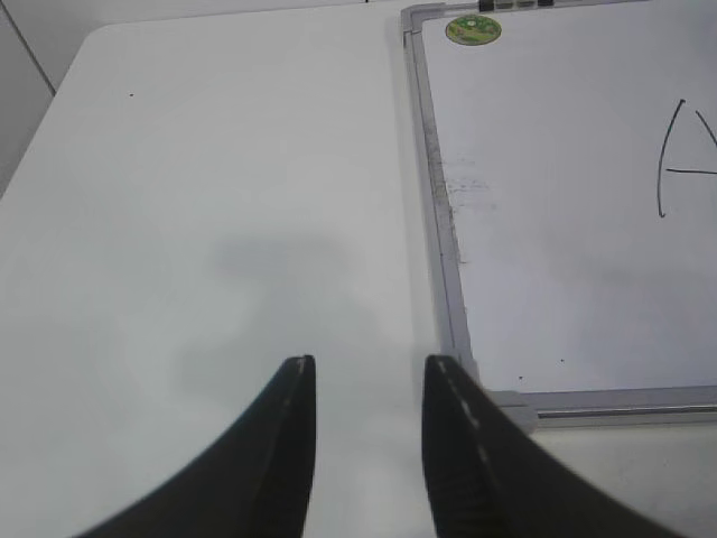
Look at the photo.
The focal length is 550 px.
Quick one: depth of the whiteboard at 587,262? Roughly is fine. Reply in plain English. 37 centimetres.
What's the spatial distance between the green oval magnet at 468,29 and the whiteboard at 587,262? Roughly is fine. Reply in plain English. Approximately 30 centimetres.
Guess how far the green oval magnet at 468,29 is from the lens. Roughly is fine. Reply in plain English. Roughly 56 centimetres.
